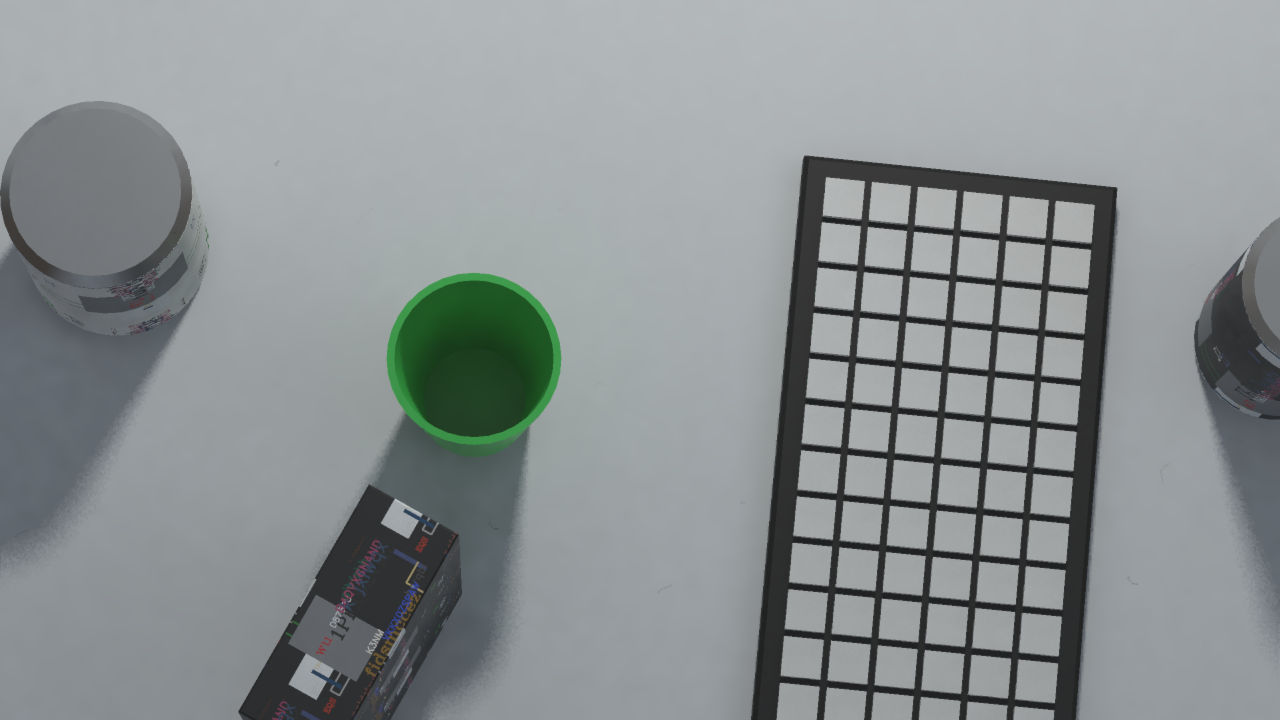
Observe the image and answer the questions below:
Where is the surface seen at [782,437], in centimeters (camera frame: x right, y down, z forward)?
(5.8, 3.2, 172.9)

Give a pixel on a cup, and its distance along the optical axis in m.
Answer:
(474, 362), 1.740 m

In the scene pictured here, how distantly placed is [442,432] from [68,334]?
0.190 meters

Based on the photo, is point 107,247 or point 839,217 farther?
point 839,217

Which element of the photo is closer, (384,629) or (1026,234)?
(384,629)

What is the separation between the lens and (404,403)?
1.643m

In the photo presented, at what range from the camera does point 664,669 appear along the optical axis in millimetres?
1725

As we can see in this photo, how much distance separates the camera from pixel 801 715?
1.706 m

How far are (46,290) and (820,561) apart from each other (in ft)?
1.077

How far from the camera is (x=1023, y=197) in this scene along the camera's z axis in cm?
175.0

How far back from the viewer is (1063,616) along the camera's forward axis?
1.720m

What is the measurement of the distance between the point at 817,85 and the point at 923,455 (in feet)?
0.539

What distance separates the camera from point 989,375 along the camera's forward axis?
5.698ft

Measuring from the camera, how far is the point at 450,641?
172.4cm

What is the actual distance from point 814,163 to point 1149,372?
163 millimetres

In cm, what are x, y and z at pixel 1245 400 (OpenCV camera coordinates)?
(24.6, 1.6, 172.6)

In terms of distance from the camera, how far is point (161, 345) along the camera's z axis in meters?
1.741

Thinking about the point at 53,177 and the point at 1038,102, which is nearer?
the point at 53,177
